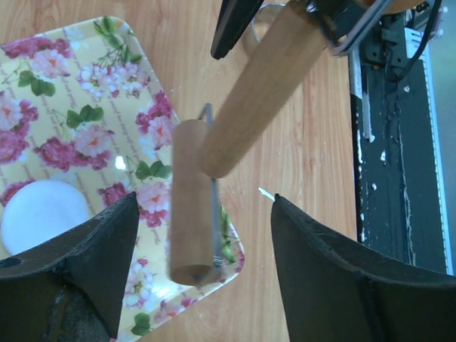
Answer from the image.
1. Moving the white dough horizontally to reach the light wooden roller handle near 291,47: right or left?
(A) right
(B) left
(A)
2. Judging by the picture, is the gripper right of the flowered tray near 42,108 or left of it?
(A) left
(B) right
(B)
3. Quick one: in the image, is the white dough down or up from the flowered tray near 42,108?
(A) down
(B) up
(A)
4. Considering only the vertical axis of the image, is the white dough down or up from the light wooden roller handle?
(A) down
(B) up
(A)
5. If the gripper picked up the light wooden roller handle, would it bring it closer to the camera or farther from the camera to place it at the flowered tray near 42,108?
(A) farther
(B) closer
(A)
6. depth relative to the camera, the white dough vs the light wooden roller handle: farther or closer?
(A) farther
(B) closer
(A)
